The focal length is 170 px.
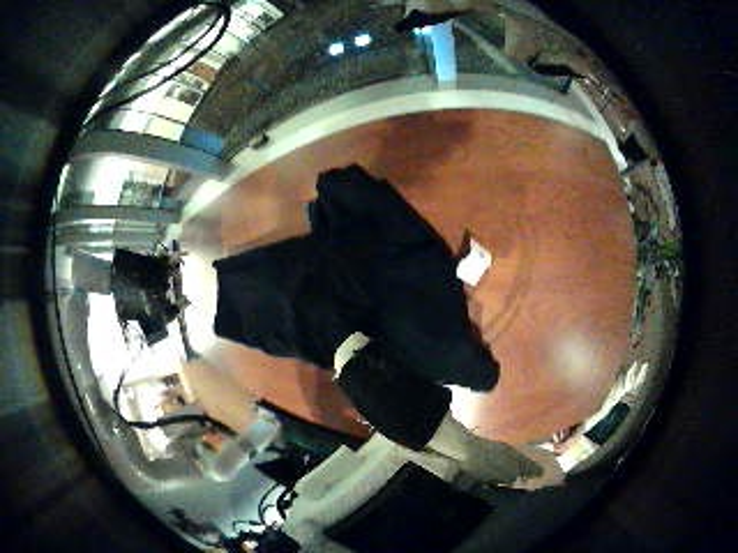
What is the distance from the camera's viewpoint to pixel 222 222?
0.410 meters

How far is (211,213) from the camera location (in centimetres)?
44.4

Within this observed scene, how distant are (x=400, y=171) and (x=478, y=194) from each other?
0.386ft

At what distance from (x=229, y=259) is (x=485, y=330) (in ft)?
1.636

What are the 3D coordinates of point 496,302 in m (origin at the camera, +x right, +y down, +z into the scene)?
(0.179, 0.041, 0.194)

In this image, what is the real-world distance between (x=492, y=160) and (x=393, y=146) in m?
0.153

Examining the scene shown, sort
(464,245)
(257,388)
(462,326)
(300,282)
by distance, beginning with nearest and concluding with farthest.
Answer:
(462,326)
(464,245)
(300,282)
(257,388)

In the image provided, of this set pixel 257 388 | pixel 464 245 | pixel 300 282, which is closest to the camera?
pixel 464 245

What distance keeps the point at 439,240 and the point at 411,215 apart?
0.049 metres

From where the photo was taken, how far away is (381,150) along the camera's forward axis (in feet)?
0.800

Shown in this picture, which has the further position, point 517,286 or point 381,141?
point 381,141

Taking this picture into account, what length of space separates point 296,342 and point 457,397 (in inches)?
11.17

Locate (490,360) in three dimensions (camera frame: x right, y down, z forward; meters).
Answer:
(0.142, 0.099, 0.153)

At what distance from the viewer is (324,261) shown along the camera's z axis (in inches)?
9.94

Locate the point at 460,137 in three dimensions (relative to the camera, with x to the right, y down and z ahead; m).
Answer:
(0.147, -0.205, 0.198)

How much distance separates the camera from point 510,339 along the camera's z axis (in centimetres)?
18.6

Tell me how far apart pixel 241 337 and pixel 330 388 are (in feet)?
0.815

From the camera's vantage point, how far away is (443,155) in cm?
21.0

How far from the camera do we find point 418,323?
0.191m

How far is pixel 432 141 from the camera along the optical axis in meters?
0.215

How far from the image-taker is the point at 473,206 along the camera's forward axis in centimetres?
20.1

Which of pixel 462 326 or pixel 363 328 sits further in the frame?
pixel 363 328

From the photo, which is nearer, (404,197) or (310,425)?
(404,197)
